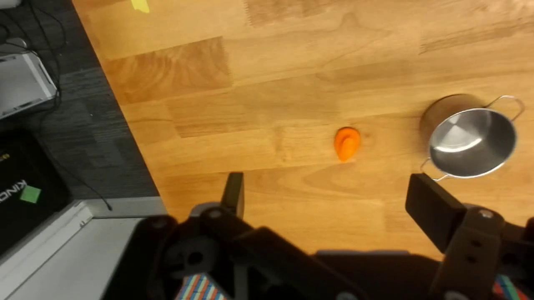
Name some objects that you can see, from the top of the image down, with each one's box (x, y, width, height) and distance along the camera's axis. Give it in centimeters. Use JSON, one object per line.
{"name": "silver metal pot", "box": [420, 94, 105, 87], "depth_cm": 43.7}
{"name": "orange toy", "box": [334, 127, 26, 35], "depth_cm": 45.6}
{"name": "black box", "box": [0, 129, 71, 126], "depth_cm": 169.7}

